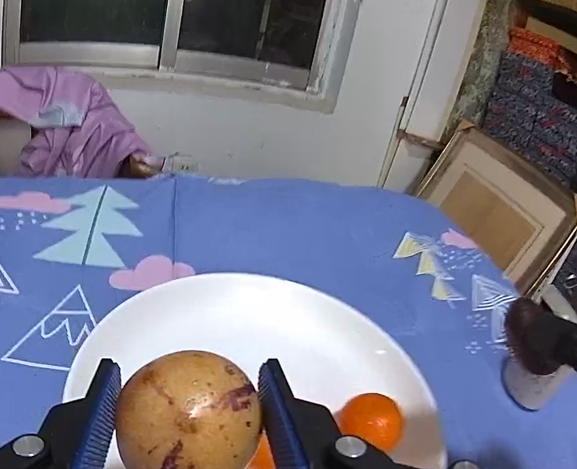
Operator: What is the true 3D distance from the spot at pixel (187, 43) to the spot at pixel (332, 238)?
Robot: 105.8 cm
Operator: What is the true 3D distance from the spot at pixel (113, 227) to the spot at pixel (43, 61)?
Robot: 109.6 cm
Operator: What is the true 3D distance from the spot at pixel (248, 243) to the spot at pixel (488, 191)?
Robot: 119.6 cm
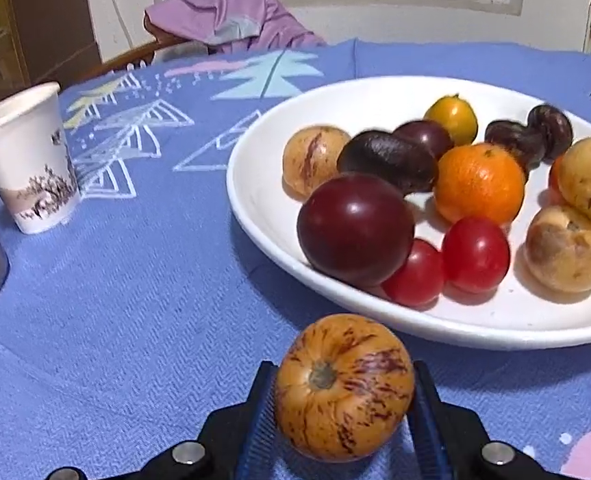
Operator: What is the true 3D distance from the spot at pixel (240, 107) to the striped orange-tan fruit located at (343, 388)?
Robot: 31.2 cm
Operator: What is the true 3D distance from the paper cup located at (30, 162) to the blue patterned cloth located at (109, 340)?
Robot: 13.2 cm
Operator: What is the true 3D distance from the spot at pixel (103, 81) to the spot at pixel (71, 104)?
Robot: 7.5 cm
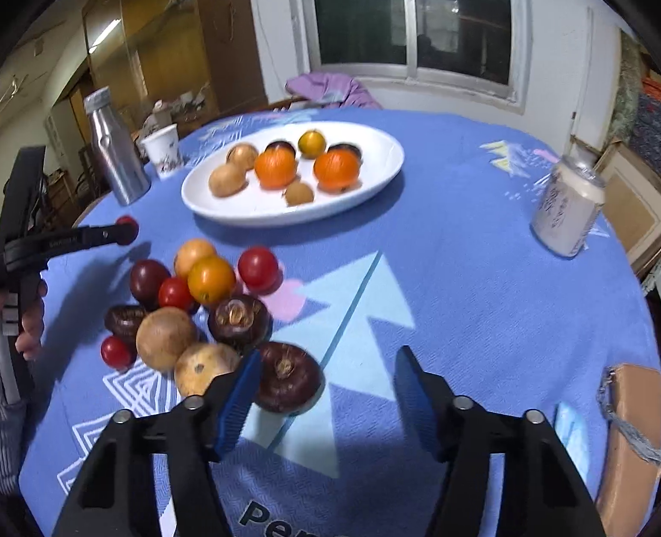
Operator: What is the true 3D distance from the dark brown fruit located at (287, 377) to the purple cloth located at (328, 88)?
Robot: 116.4 cm
Operator: What is the true 3D distance from the spot at pixel (245, 435) to the spot at pixel (448, 376)?
Robot: 12.5 cm
Operator: What is the true 3D distance from the spot at pixel (295, 243) to the spot at pixel (264, 478)?
Robot: 18.1 cm
